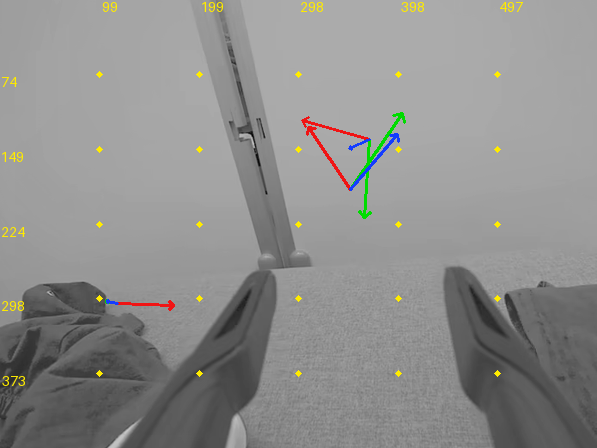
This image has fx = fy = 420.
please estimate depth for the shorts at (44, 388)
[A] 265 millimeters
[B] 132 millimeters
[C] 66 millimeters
[A] 265 millimeters
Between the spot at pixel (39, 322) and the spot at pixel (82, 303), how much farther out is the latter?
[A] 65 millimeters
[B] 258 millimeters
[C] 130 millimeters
[A] 65 millimeters
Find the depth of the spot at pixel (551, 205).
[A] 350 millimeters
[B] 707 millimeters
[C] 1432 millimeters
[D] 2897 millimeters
[B] 707 millimeters
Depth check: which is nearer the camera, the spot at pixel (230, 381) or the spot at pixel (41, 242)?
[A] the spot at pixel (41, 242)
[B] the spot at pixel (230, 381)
[B] the spot at pixel (230, 381)
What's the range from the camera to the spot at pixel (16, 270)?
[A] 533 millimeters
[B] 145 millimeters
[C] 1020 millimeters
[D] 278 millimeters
[C] 1020 millimeters
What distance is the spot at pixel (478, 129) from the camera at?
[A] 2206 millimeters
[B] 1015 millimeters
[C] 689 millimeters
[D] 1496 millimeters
[C] 689 millimeters
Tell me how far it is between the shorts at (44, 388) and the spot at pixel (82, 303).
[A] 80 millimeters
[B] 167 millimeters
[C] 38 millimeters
[B] 167 millimeters
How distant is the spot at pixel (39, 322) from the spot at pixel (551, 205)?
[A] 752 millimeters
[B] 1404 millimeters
[A] 752 millimeters
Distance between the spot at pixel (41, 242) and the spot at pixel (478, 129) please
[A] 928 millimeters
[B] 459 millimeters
[A] 928 millimeters
